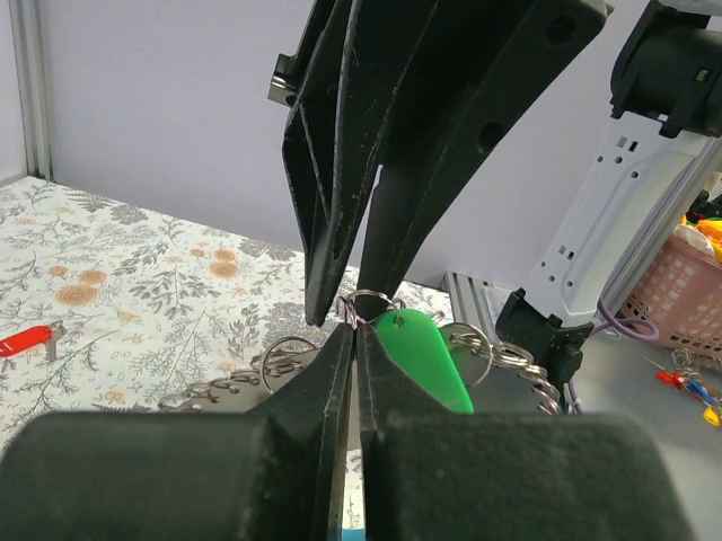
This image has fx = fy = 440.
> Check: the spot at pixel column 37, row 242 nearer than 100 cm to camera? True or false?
True.
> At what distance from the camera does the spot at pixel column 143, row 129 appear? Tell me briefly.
Somewhere near 71.7 cm.
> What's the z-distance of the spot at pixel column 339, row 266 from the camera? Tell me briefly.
14.4 cm or so.
